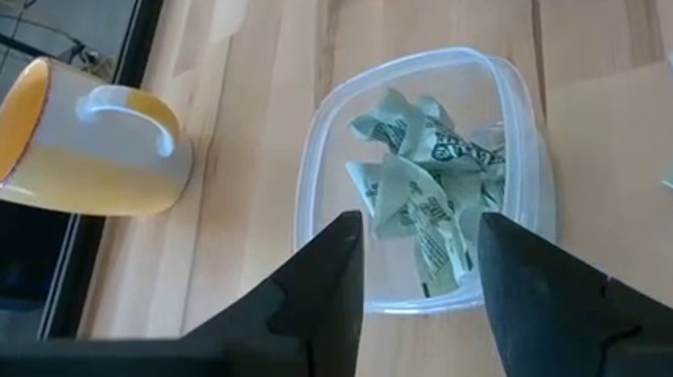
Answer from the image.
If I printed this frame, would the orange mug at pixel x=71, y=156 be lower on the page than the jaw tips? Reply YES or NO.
NO
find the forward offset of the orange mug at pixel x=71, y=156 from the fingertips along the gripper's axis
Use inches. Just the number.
6.5
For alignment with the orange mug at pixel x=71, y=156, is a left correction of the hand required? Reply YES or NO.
YES
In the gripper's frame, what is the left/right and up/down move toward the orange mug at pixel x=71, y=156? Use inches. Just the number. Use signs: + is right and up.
[-7.0, -1.8]
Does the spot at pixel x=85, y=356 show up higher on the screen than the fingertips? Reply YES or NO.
NO
